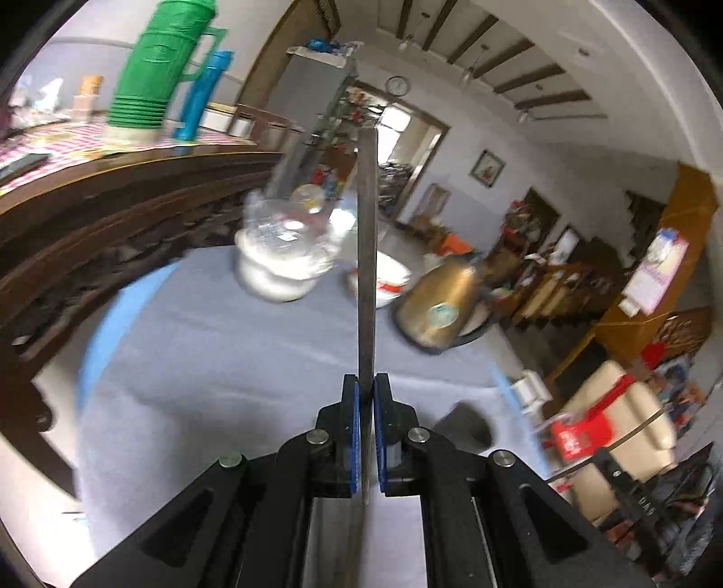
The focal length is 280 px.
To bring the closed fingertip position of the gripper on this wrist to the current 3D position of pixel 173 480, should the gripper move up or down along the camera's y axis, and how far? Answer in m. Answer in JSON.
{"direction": "down", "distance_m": 0.133}

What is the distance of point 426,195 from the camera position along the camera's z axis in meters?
4.29

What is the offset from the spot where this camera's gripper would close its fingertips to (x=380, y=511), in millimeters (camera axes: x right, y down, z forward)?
(24, 205, 137)

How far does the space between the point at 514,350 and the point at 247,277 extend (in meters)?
2.94

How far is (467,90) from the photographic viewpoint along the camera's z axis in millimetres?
3092

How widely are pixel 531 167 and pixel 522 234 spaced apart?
51.50 inches

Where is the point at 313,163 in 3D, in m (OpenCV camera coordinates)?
(-0.618, -1.929, 3.267)

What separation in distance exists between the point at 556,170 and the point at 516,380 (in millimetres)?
4212

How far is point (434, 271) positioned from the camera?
57.4cm

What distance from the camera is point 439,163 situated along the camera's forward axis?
3993 mm

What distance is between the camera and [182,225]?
0.45 metres

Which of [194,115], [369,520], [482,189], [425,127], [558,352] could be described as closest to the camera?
[369,520]

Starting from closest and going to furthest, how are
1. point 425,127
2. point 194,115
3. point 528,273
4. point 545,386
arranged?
point 194,115 → point 545,386 → point 528,273 → point 425,127

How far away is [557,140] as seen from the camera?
2.81 metres

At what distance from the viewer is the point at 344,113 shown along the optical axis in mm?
3630

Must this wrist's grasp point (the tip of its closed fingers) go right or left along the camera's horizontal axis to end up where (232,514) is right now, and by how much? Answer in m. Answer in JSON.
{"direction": "left", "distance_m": 0.031}

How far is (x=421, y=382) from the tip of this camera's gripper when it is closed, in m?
0.41

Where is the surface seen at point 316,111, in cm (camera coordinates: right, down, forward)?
(-43.5, -194.5, 217.9)

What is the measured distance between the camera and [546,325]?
9.460 feet

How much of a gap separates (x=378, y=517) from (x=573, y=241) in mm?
6387

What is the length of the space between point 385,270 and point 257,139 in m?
1.25

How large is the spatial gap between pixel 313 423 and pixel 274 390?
68mm

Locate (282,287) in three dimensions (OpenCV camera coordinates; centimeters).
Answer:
(-13.6, -4.0, 47.1)

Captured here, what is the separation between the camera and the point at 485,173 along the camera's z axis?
4004 millimetres

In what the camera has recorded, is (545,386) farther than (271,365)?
Yes

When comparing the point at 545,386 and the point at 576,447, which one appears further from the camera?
the point at 545,386

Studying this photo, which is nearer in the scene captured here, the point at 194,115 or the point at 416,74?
the point at 194,115
